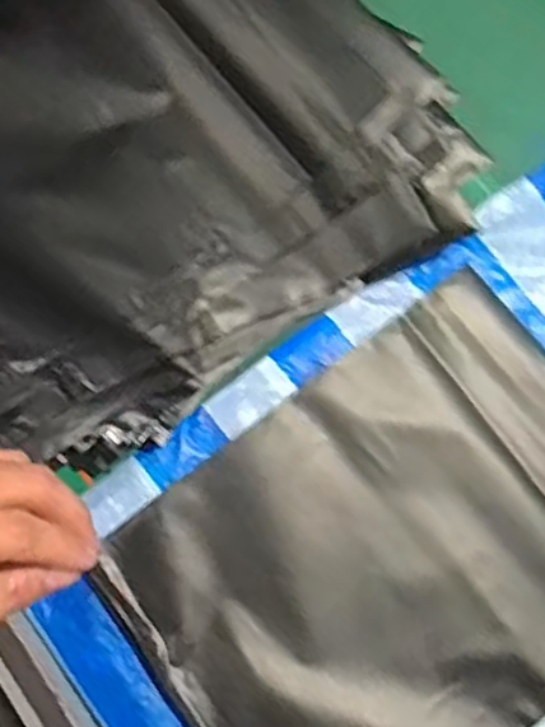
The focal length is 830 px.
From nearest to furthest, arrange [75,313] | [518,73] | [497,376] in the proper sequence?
[75,313], [497,376], [518,73]

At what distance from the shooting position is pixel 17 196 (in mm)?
551

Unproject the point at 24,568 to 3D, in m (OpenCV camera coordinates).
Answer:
(-0.107, 0.088, 0.352)

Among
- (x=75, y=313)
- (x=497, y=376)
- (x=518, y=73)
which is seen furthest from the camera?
(x=518, y=73)

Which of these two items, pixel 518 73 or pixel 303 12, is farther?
pixel 518 73

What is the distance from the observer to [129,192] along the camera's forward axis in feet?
1.86

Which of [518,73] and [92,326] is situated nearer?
[92,326]

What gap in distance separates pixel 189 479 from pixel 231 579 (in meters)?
0.07

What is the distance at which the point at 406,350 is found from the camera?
23.49 inches

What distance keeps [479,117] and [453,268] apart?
21.6 centimetres

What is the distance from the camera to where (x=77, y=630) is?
0.53 meters

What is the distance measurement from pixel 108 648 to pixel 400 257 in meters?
0.32

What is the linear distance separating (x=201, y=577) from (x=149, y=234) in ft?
0.77

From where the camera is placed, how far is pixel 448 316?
23.81 inches

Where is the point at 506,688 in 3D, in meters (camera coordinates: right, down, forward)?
(0.147, 0.208, 0.570)

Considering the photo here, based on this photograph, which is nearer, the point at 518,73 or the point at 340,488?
the point at 340,488

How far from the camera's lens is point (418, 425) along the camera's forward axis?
0.59 meters

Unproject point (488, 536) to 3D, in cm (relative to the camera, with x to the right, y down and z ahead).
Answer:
(14.2, 11.5, 58.6)

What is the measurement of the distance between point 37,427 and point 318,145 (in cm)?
26.6

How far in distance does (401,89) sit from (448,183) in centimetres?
7.1

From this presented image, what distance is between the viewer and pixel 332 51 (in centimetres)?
56.7

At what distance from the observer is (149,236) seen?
568mm

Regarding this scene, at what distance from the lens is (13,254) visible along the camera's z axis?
53.9cm
